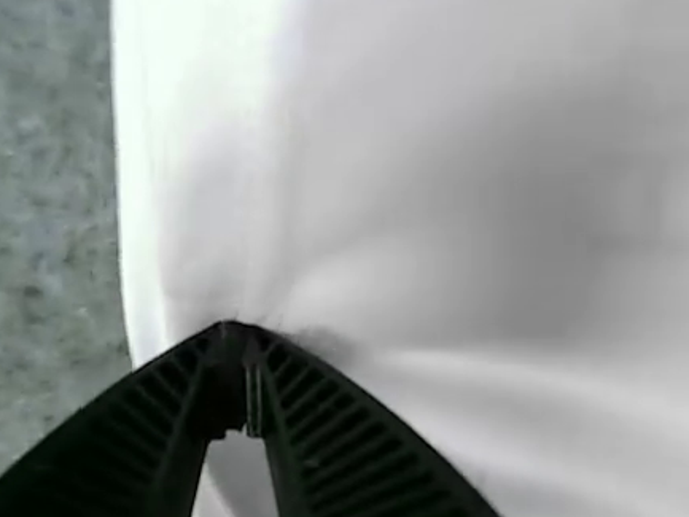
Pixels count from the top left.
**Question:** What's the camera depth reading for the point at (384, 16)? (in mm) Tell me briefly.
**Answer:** The point at (384, 16) is at a depth of 98 millimetres.

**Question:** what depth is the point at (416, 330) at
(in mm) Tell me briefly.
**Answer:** The camera is separated from the point at (416, 330) by 123 millimetres.

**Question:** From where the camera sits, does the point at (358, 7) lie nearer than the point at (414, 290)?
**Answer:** Yes

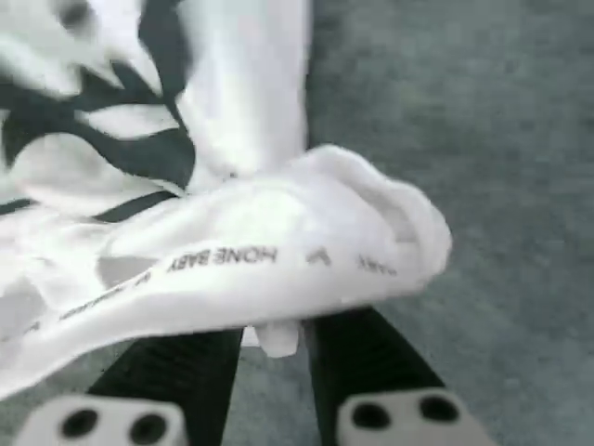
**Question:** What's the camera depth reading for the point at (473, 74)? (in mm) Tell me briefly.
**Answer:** The point at (473, 74) is at a depth of 161 millimetres.

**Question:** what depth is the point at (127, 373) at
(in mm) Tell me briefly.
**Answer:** The camera is separated from the point at (127, 373) by 85 millimetres.

